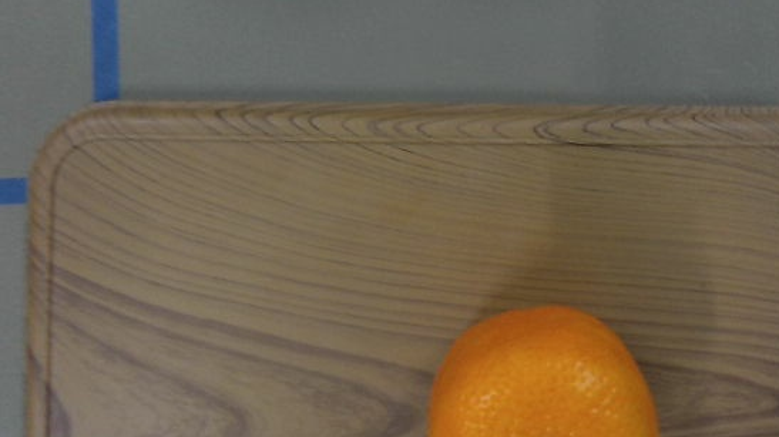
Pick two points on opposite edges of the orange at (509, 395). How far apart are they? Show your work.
Real size ~ 6.5 cm
Edges: (432, 395), (650, 395)
Size in the image = 650 - 432 = 218 px
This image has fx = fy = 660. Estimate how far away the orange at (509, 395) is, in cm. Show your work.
Depth = focal length * real size / size in the image = 660 * 6.5 / 218 = 19.7 cm
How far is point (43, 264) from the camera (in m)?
0.240
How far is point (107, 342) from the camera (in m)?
0.238
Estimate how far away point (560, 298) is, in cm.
23.5
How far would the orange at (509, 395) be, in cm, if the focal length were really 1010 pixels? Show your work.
Depth = focal length * real size / size in the image = 1010 * 6.5 / 218 = 30.1 cm
